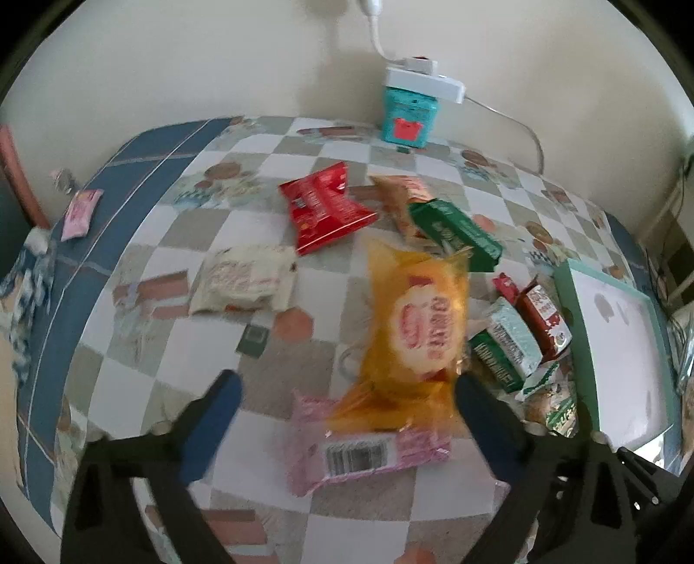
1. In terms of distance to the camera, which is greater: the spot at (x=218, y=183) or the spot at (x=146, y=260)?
The spot at (x=218, y=183)
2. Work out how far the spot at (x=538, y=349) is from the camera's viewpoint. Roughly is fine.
Approx. 17 cm
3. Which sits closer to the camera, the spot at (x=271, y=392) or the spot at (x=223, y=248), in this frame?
The spot at (x=271, y=392)
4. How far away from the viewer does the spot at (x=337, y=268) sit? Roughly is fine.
Approx. 23 cm
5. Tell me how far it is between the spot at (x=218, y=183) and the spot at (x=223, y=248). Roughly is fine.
Approx. 11 cm
